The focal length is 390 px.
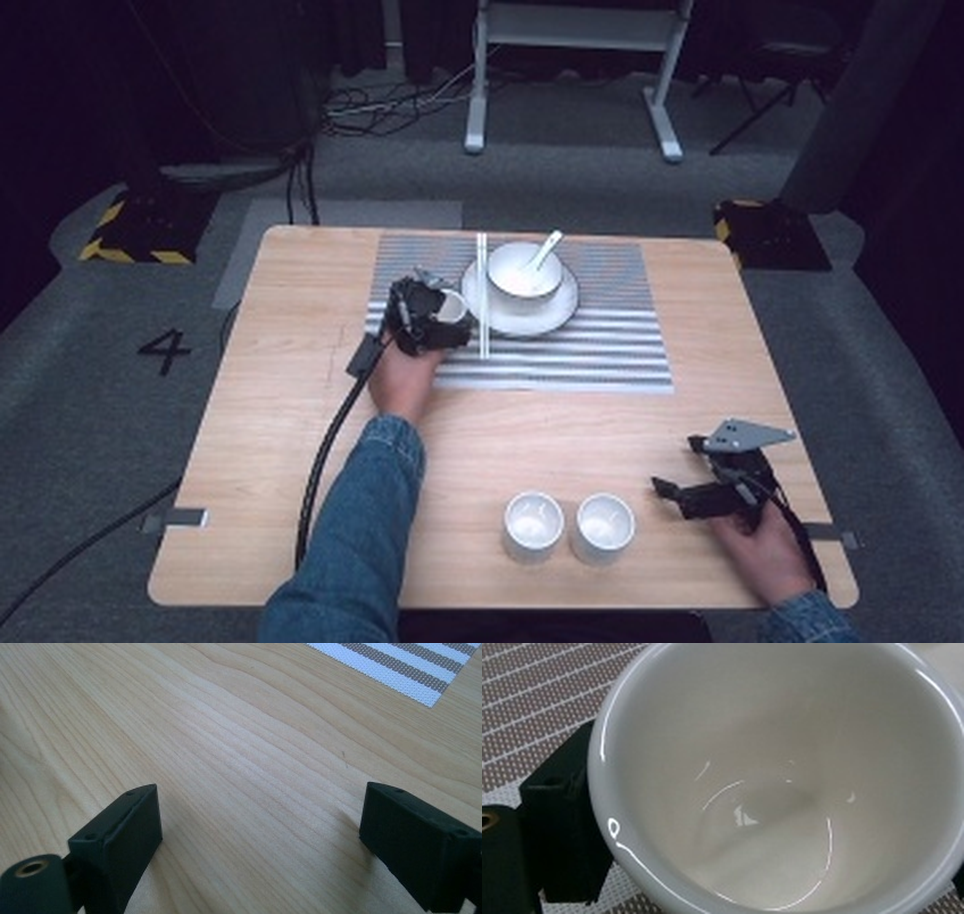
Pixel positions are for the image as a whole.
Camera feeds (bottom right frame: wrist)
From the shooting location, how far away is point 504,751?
14.9 cm

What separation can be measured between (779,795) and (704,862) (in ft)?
0.102

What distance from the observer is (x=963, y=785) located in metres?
0.073

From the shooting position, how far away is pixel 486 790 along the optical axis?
0.143m

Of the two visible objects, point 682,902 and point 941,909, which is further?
point 941,909

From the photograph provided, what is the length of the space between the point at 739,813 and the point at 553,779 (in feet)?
0.198

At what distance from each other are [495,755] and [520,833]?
9.5 centimetres

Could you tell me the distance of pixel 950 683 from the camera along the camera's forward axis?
14.8 centimetres

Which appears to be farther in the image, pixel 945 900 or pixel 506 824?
pixel 945 900

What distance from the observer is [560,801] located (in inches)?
2.88

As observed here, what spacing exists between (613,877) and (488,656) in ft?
0.378

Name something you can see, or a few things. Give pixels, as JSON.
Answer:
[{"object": "small white cup", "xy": [783, 771]}]

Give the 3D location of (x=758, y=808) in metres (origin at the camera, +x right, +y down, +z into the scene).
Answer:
(0.011, 0.009, 0.122)

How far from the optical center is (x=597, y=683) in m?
0.162

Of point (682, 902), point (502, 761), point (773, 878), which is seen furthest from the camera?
point (502, 761)

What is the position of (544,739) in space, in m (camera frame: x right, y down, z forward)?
(-0.067, -0.015, 0.151)

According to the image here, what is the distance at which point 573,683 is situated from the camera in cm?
16.2

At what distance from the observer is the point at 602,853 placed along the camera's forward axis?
86mm
